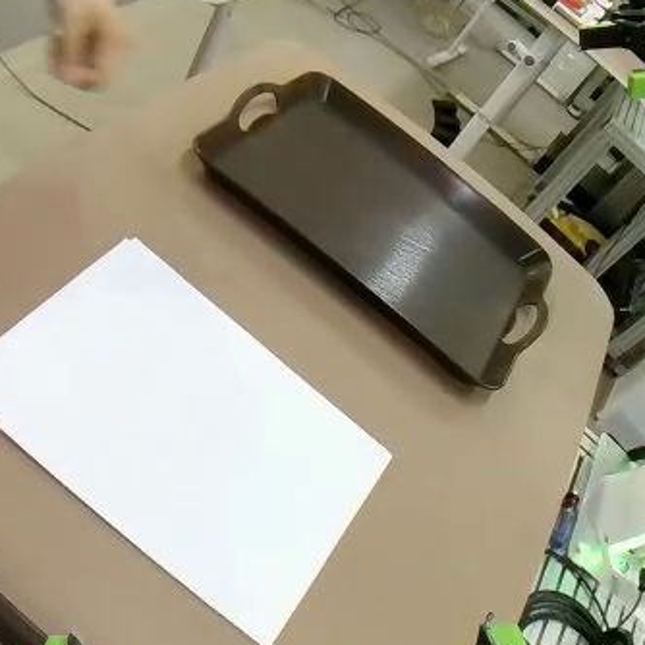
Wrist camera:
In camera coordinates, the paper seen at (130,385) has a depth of 52.7 centimeters.
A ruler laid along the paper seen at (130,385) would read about 29.6 centimeters.
